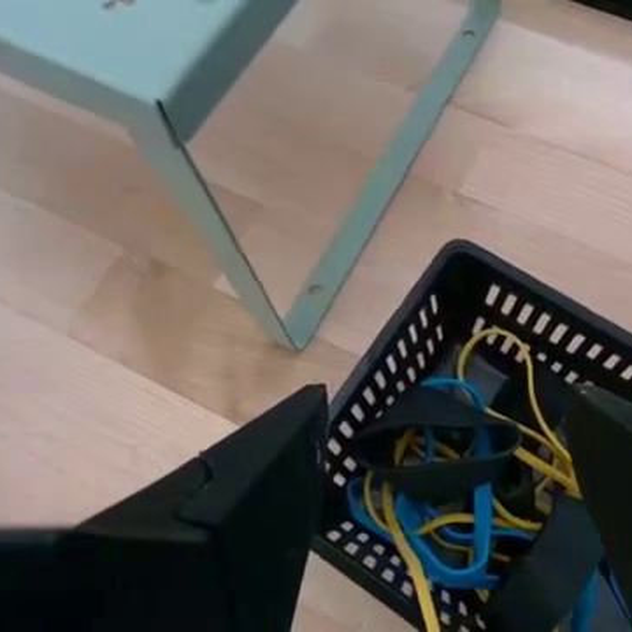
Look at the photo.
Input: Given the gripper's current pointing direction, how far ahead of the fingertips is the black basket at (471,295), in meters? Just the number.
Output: 0.109
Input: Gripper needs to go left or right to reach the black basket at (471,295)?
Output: right
